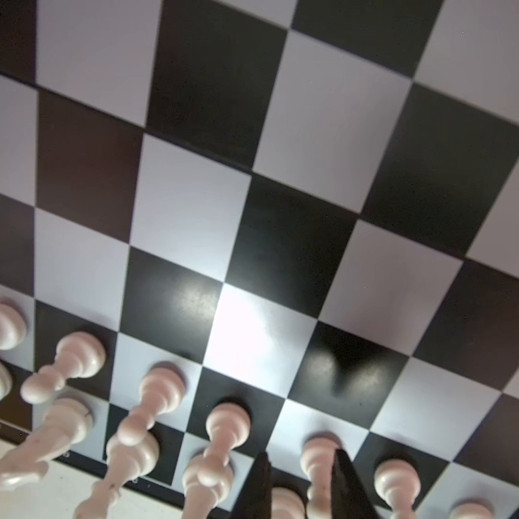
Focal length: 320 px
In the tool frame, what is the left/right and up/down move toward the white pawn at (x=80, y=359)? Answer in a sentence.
The move is 2.9 inches to the left and 0.6 inches up.
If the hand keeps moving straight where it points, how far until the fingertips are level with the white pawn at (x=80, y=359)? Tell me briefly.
About 1.1 inches.
